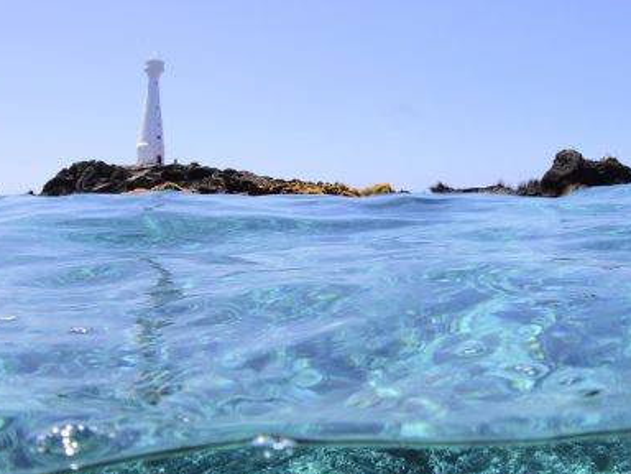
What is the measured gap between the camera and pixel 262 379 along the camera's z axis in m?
6.90

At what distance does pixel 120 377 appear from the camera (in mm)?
7063

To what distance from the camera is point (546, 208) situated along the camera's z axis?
14036mm

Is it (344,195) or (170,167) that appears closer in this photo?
(344,195)

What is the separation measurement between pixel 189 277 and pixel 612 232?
5158 mm

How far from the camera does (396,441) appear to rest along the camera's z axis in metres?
7.36

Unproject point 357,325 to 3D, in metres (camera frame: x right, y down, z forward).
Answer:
(0.35, 0.73, 7.46)

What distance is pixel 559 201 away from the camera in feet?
48.3

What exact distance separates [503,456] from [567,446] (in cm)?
63

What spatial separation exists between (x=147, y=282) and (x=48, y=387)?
7.55ft

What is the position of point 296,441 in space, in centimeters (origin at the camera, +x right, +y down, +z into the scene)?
(-14, 160, 707)

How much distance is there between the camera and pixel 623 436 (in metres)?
7.64

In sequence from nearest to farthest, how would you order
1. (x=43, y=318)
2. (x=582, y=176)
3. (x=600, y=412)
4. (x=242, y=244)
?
1. (x=600, y=412)
2. (x=43, y=318)
3. (x=242, y=244)
4. (x=582, y=176)

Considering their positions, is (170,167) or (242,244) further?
(170,167)

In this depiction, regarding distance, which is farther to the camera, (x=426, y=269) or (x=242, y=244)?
(x=242, y=244)

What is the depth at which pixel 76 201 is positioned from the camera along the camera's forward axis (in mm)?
15309

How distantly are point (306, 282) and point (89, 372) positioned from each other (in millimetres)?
2241

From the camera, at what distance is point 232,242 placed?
1111 cm

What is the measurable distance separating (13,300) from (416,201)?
759 cm

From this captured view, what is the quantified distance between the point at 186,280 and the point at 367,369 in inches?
107

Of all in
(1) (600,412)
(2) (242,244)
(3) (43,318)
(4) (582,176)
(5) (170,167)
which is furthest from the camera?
(5) (170,167)

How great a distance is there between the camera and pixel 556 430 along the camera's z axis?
698 cm

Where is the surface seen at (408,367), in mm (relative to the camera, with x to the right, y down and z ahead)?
(725, 1019, 6961)
